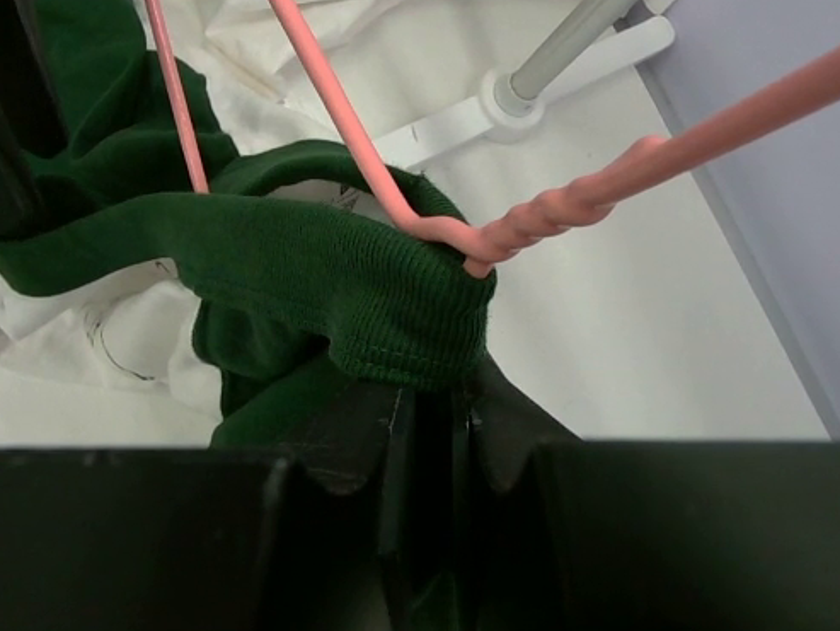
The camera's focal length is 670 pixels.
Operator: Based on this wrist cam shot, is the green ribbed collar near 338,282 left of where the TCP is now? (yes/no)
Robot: yes
